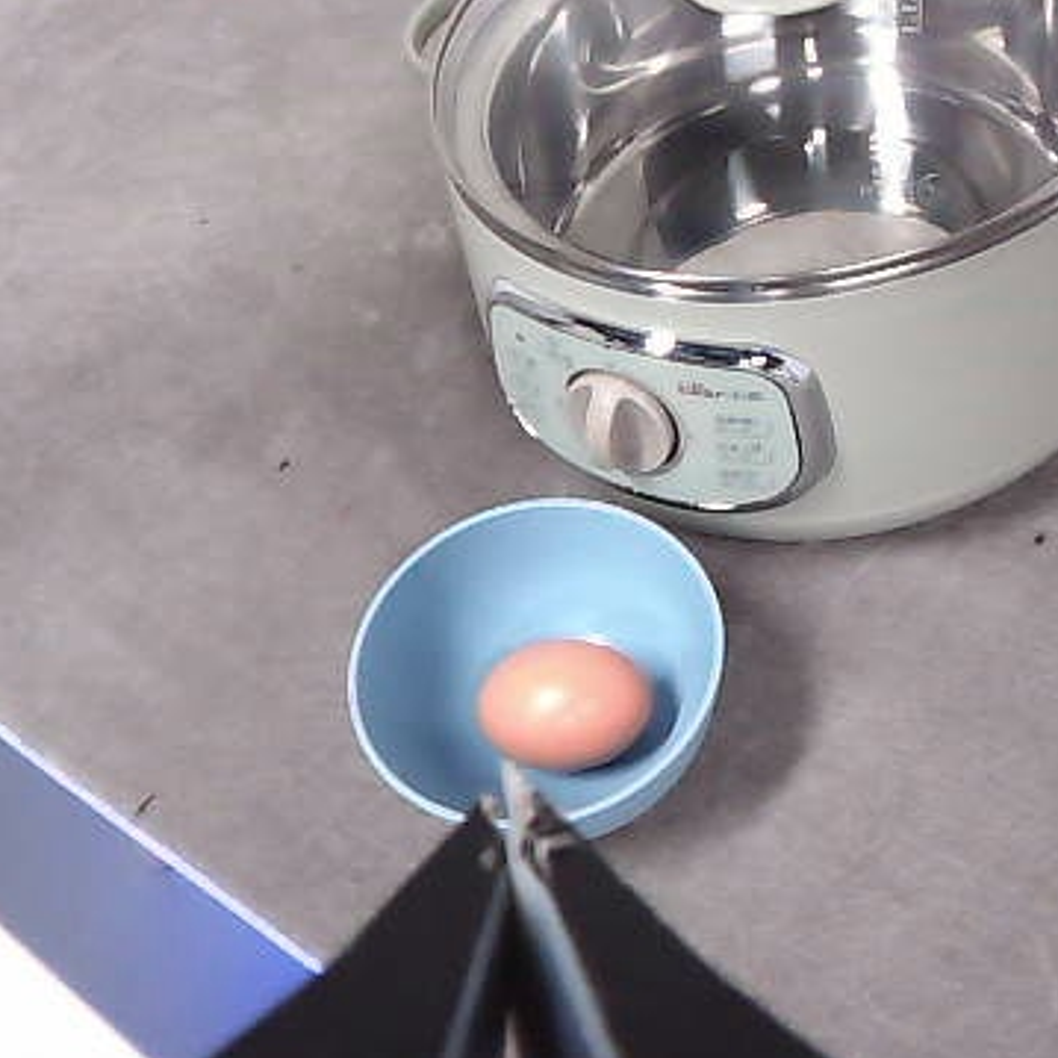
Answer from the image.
- the tan egg, width
1: 2.9 centimeters 2: 4.2 centimeters
- 2
- Length of the tan egg (longest side)?
1: 8.7 centimeters 2: 5.9 centimeters
- 2
- the depth at the tan egg?
1: 21.5 centimeters 2: 161.2 centimeters 3: 82.4 centimeters 4: 42.1 centimeters
- 4
- Estimate how far the plate near (434, 670) lies from the tan egg near (567, 705) in the physical scene.
1: 3.1 centimeters 2: 5.4 centimeters
- 2
